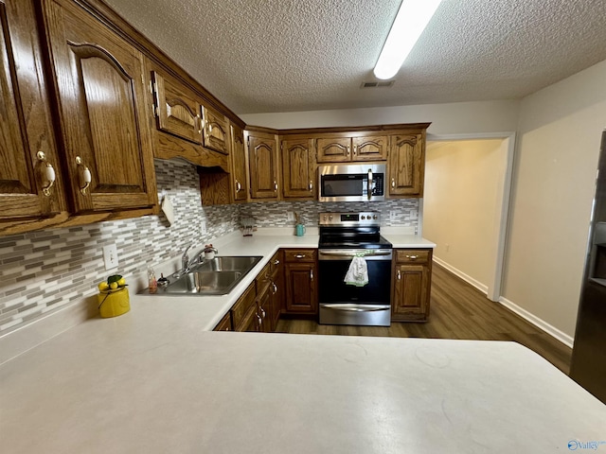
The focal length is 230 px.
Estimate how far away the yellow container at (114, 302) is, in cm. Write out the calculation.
Edge pixels: (98, 306), (129, 299)
Physical size ≈ 15.1 cm
Size in the image = sqrt((129 - 98)^2 + (306 - 299)^2) = 32 px
Distance from the camera = focal length * physical size / size in the image = 230 * 15.1 / 32 = 108.5 cm
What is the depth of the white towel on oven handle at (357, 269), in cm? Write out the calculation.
Edge pixels: (356, 255), (356, 286)
Physical size ≈ 31.8 cm
Size in the image = 286 - 255 = 31 px
Distance from the camera = focal length * physical size / size in the image = 230 * 31.8 / 31 = 235.9 cm
